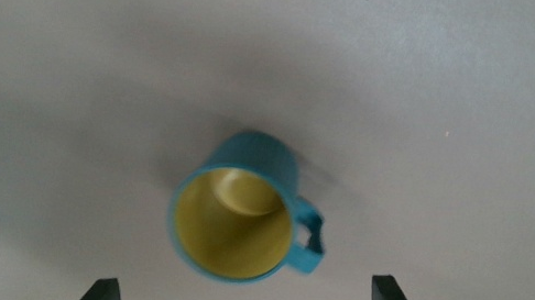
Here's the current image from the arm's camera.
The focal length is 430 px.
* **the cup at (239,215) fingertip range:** 0.188m
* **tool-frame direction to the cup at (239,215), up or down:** down
